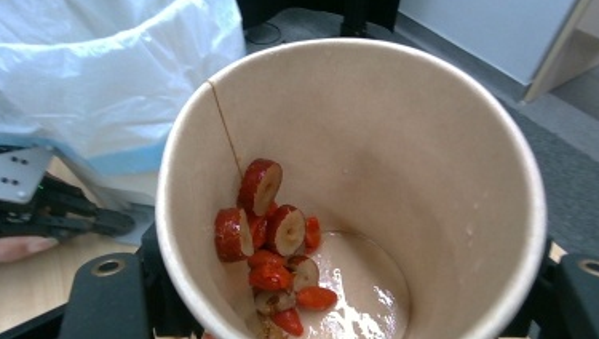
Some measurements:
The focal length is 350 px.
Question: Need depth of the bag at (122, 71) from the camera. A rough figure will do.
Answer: The camera is separated from the bag at (122, 71) by 0.24 meters.

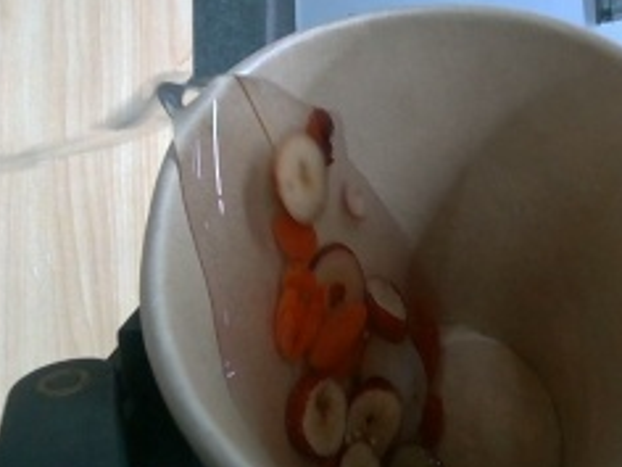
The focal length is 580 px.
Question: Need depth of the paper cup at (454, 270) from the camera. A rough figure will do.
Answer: The camera is separated from the paper cup at (454, 270) by 0.15 meters.

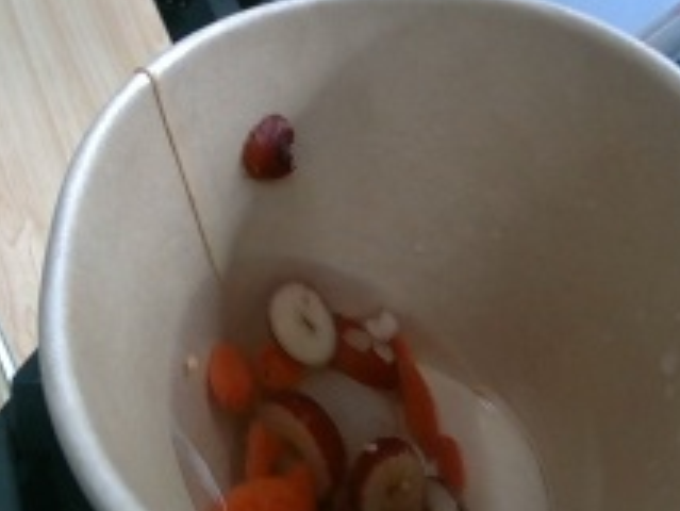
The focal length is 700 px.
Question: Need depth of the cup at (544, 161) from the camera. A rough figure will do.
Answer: The camera is separated from the cup at (544, 161) by 0.11 meters.

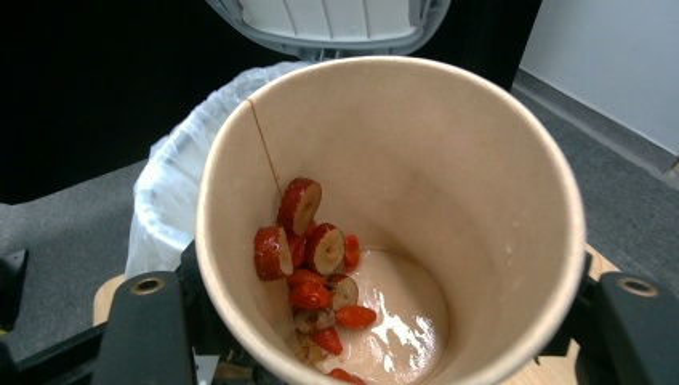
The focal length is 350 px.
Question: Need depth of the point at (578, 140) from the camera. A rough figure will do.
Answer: The camera is separated from the point at (578, 140) by 1.42 meters.

